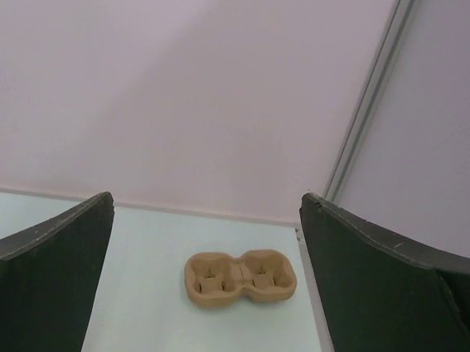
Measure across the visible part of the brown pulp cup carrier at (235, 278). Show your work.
Actual size ≈ 21.2 cm
Endpoints: (184, 281), (295, 275)
Apparent size = √((295 - 184)² + (281 - 275)²) = 111 px
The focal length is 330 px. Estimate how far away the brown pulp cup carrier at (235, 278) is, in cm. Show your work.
Distance from the camera = focal length · actual size / apparent size = 330 · 21.2 / 111 = 63.0 cm
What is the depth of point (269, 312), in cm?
61.6
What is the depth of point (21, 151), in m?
0.786
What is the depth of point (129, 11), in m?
0.606
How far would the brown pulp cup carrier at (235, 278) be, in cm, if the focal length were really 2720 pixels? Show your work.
Distance from the camera = focal length · actual size / apparent size = 2720 · 21.2 / 111 = 519.5 cm
